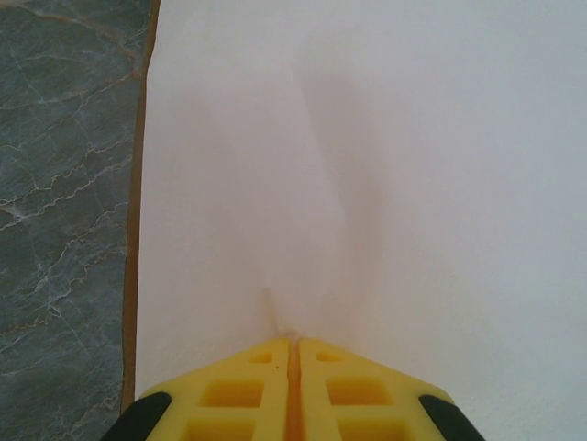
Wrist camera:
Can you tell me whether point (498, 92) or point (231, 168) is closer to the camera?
point (231, 168)
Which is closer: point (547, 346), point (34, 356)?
point (547, 346)
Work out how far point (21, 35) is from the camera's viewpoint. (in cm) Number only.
17.1
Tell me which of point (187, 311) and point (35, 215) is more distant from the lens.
point (35, 215)
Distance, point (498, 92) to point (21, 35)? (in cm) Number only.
22.1
